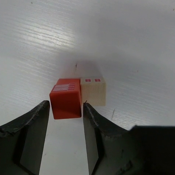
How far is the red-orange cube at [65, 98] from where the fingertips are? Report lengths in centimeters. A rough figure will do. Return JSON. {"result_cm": 1}
